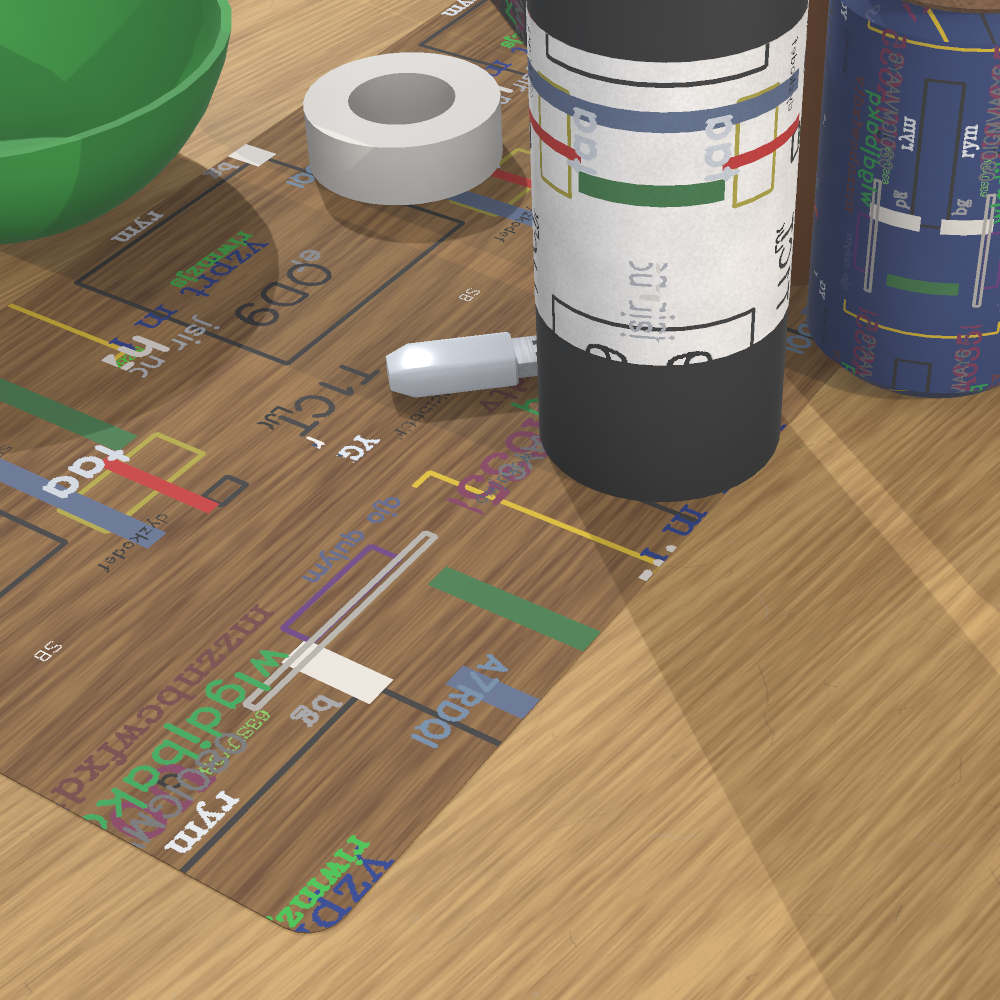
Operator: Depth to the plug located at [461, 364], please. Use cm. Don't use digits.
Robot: Fifty-one centimetres.
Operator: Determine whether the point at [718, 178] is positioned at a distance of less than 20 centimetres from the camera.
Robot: No.
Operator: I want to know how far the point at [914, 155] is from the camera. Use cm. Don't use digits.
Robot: Forty-six centimetres.
